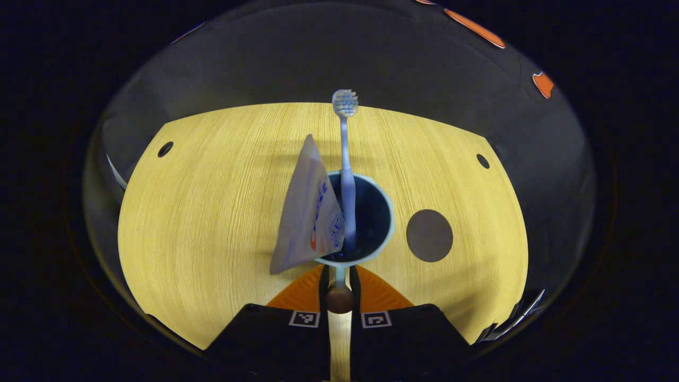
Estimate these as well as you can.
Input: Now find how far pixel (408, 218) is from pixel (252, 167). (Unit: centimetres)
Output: 34.0 cm
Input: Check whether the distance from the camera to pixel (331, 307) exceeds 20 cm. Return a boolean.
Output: false
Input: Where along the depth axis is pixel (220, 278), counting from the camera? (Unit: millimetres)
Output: 217 mm
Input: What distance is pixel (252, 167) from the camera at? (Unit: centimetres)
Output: 32.3 cm
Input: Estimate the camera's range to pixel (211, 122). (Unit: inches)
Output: 14.3 in
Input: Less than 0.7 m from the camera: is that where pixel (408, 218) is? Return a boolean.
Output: true
